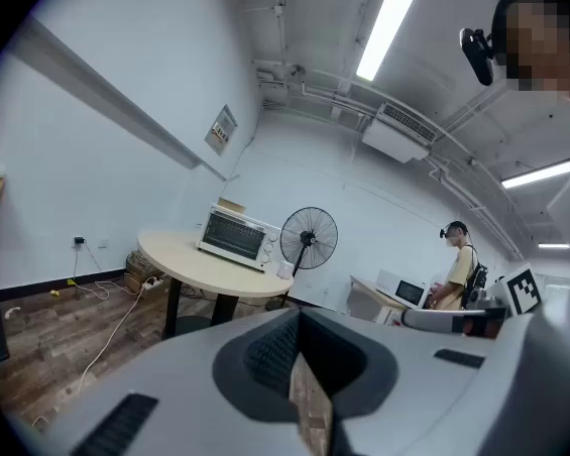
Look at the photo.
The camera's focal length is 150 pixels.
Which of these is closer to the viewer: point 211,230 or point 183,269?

point 183,269

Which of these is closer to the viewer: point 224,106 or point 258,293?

point 258,293

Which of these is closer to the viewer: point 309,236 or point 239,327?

point 239,327

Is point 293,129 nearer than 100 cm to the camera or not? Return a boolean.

false

